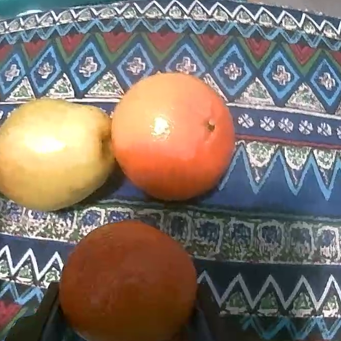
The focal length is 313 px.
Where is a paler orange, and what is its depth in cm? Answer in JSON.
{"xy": [172, 141], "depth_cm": 13.5}
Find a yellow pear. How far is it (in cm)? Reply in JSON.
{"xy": [51, 159], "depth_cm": 14.8}
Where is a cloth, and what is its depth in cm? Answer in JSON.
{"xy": [316, 190], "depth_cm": 16.4}
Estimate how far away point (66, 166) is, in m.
0.149
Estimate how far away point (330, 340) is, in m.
0.132
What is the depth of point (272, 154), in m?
0.178
